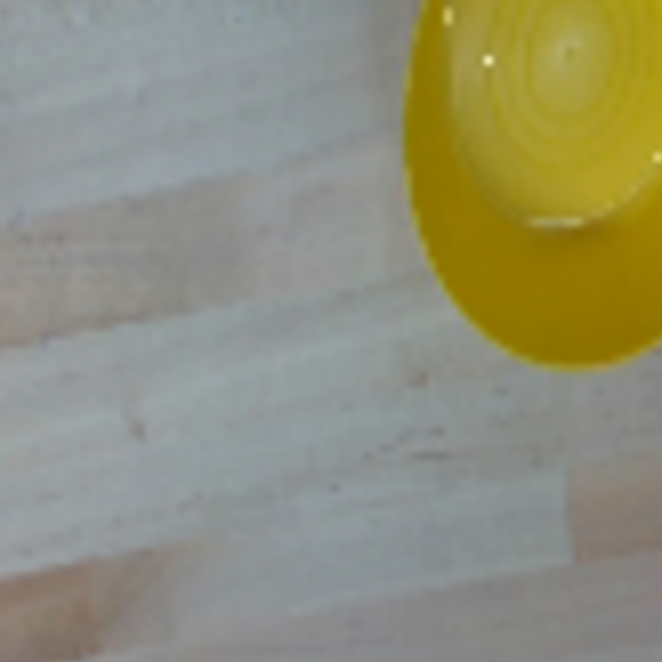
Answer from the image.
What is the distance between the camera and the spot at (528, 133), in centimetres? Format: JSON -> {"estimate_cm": 34.9}
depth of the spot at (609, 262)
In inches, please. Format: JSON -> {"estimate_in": 13.6}
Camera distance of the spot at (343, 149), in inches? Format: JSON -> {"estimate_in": 13.8}
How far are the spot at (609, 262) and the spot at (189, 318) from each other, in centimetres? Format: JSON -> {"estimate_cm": 15.2}
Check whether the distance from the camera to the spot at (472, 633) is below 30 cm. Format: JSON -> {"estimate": false}
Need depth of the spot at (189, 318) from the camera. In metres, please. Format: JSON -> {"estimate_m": 0.372}
